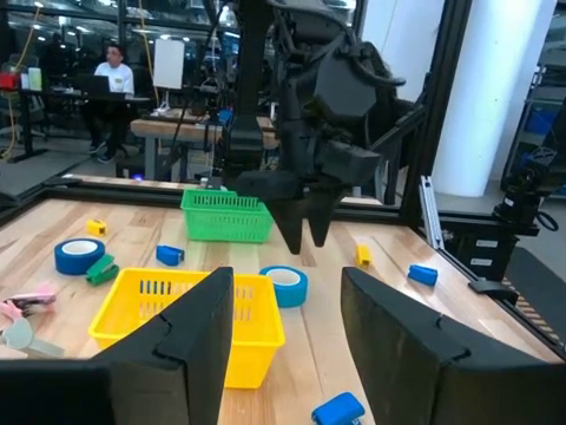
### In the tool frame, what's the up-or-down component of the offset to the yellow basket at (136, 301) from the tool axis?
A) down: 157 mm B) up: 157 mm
A

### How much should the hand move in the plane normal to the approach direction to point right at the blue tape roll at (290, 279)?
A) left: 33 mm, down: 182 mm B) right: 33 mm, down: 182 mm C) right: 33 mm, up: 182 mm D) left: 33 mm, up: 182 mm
B

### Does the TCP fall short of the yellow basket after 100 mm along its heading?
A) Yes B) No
A

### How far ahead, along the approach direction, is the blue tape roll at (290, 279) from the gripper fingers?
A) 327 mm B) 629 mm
A

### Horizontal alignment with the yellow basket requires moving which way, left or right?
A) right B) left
B

